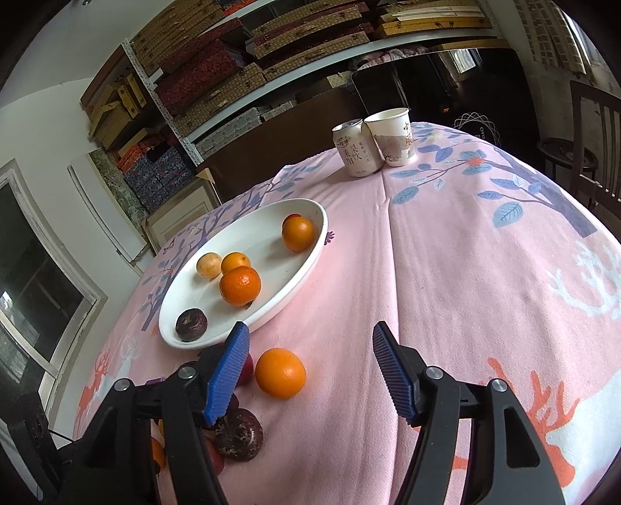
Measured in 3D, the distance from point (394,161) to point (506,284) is 27 cm.
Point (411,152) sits 32 cm from the camera.
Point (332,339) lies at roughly 18 cm from the camera.
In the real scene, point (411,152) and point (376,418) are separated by 36 cm, point to point.
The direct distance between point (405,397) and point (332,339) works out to 11 cm.
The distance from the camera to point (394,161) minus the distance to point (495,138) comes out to -44 cm.
